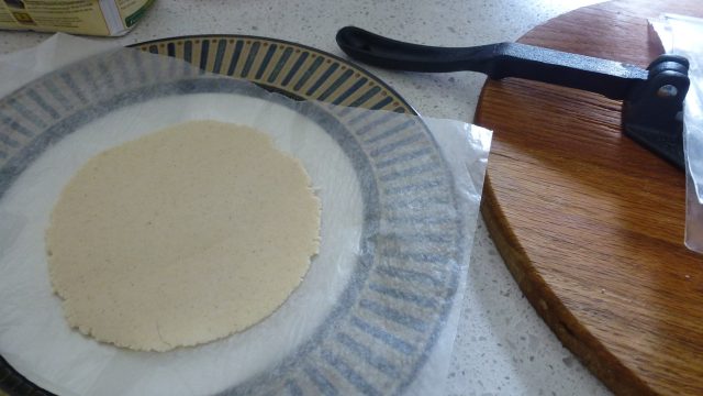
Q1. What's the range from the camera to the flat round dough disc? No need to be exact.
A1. roughly 410 mm

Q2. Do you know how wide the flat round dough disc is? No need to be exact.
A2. roughly 154 mm

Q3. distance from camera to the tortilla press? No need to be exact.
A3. roughly 446 mm

